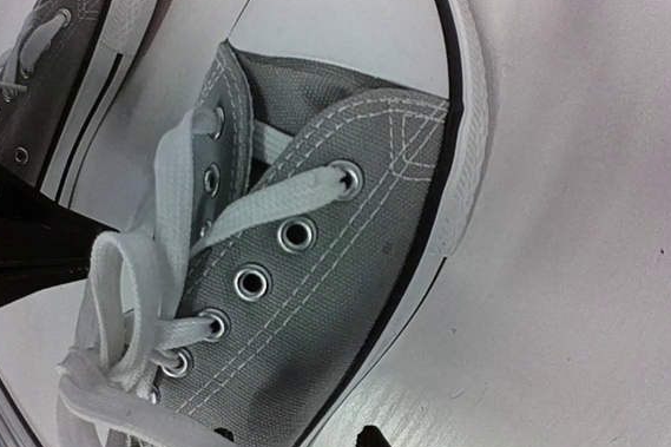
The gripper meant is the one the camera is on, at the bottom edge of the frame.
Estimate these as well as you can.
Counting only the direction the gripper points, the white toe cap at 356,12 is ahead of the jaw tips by 4.4 cm.
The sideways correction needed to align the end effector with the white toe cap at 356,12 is 1.3 cm to the right.
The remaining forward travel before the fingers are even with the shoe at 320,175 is 2.6 cm.
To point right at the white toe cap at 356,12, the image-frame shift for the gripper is up.
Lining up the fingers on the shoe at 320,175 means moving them 0.3 cm to the right and 6.0 cm up.
